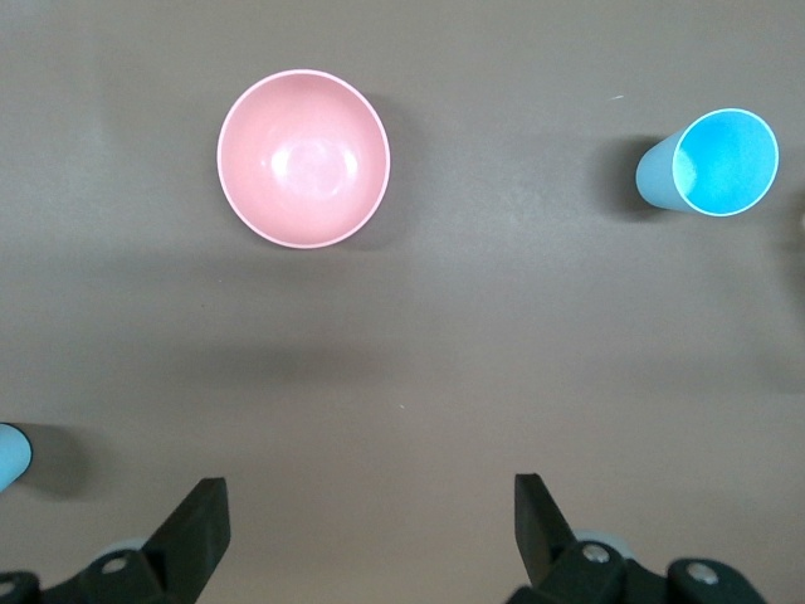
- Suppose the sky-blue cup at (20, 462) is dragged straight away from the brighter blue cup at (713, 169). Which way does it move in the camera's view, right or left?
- Left
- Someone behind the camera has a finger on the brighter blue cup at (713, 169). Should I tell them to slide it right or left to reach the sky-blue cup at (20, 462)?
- Left
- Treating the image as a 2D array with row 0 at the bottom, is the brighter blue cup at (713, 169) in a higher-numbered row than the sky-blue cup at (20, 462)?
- Yes
